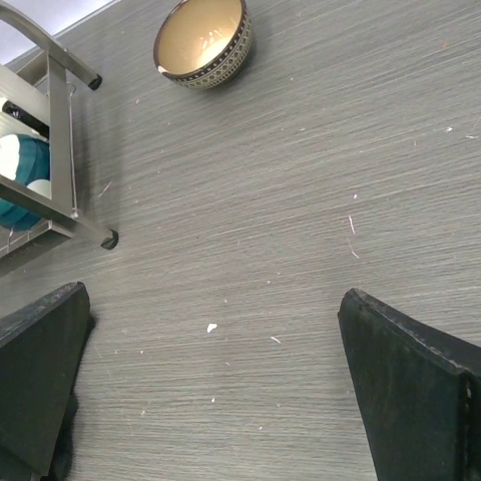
In this image, the bowl located at (202, 42) sits on the gripper's left.
Along the gripper's pointing direction, the bowl located at (202, 42) lies ahead of the fingertips by 37.4 centimetres.
